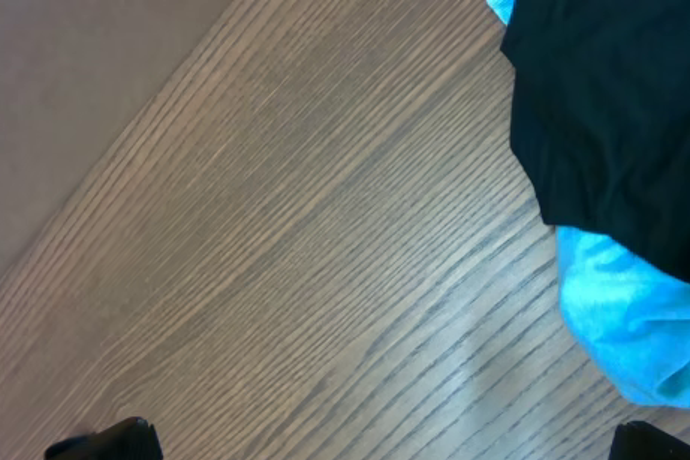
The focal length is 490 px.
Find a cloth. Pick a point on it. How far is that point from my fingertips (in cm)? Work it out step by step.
Where the fingertips would meet: pixel (382, 446), depth ≈ 9.5 cm
Cloth: pixel (645, 319), depth ≈ 21.0 cm
Forward = object depth - fingertip depth = 21.0 - 9.5 = 11.5 cm
Right of the fingertips ≈ 11.4 cm
Down from the fingertips ≈ -1.2 cm
Total distance = √(forward² + right² + down²) = √(11.5² + 11.4² + (-1.2)²) = 16.2 cm
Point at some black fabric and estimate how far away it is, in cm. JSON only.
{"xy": [689, 114], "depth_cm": 19.6}
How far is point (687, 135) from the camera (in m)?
0.194
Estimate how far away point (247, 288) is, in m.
0.321
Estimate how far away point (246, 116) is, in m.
0.334
